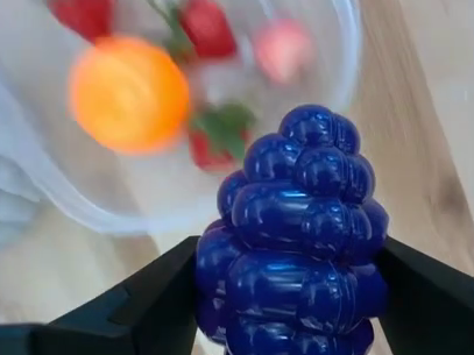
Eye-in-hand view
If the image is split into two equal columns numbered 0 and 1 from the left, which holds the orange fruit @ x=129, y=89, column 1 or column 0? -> column 0
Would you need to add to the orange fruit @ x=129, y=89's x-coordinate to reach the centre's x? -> yes
